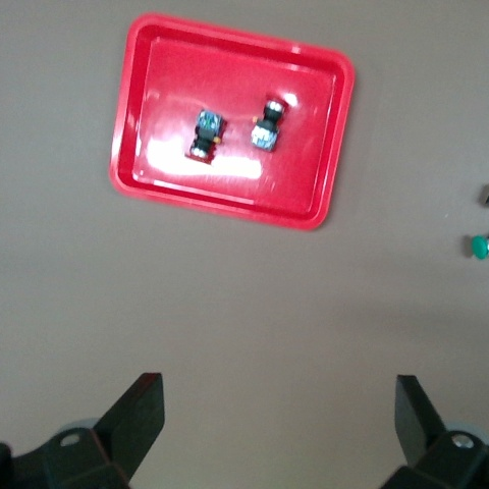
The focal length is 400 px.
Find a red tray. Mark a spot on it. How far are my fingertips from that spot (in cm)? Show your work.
Where the fingertips would meet: at (280, 398), depth ≈ 16.4 cm
Red tray: at (186, 66), depth ≈ 59.7 cm
Forward = object depth - fingertip depth = 59.7 - 16.4 = 43.3 cm
Right of the fingertips ≈ -16.9 cm
Down from the fingertips ≈ -33.9 cm
Straight-line distance = √(forward² + right² + down²) = √(43.3² + (-16.9)² + (-33.9)²) = 57.5 cm
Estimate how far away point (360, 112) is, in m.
0.61
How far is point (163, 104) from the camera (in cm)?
60.4
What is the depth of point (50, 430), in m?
0.67
